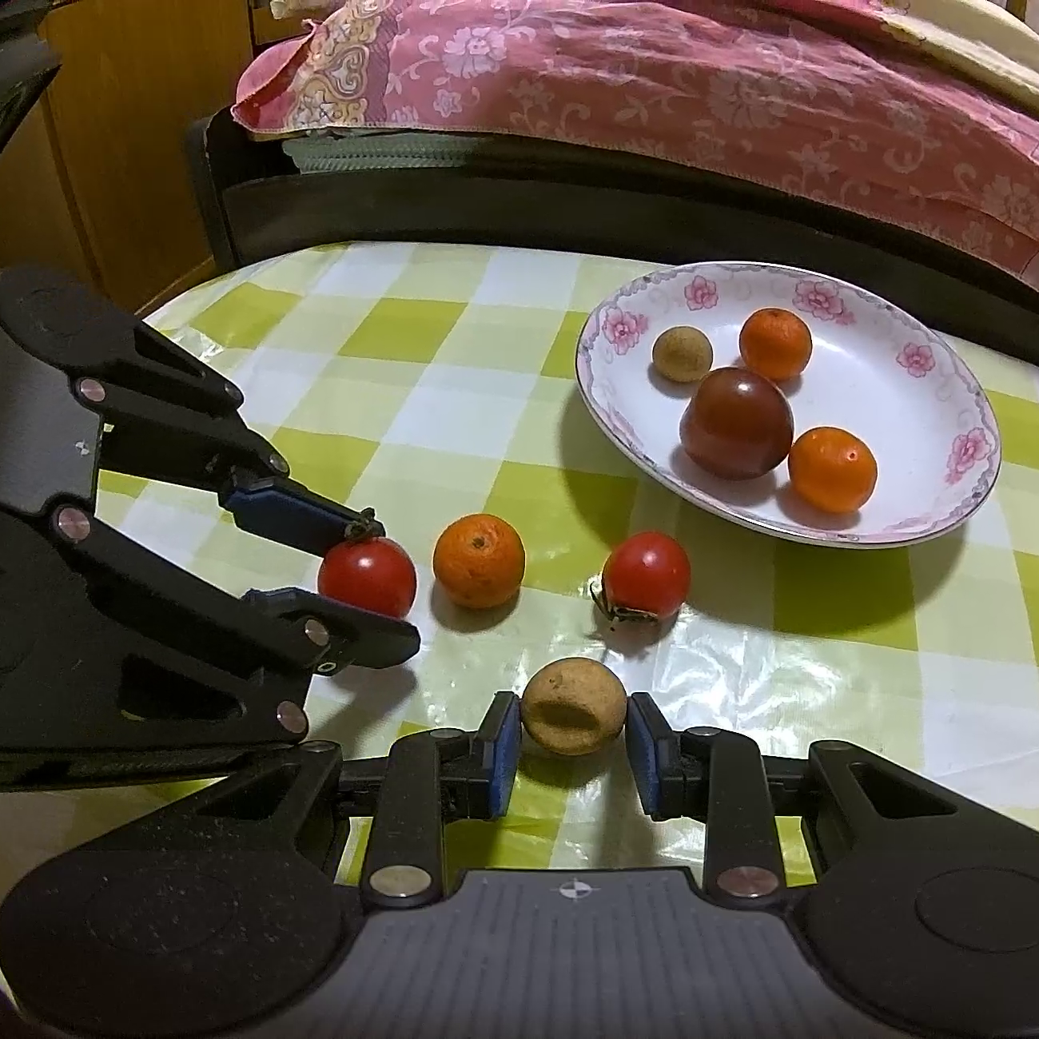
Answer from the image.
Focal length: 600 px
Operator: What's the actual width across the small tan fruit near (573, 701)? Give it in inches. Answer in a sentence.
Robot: From the image, the width of the small tan fruit near (573, 701) is estimated at 1.0 in.
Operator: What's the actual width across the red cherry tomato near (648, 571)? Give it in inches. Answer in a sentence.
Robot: From the image, the width of the red cherry tomato near (648, 571) is estimated at 1.1 in.
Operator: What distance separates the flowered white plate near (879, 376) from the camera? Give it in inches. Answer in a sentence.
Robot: The flowered white plate near (879, 376) lies at roughly 10.0 in from the camera.
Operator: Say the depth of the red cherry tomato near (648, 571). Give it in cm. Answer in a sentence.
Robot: The range from the camera to the red cherry tomato near (648, 571) is 18.2 cm.
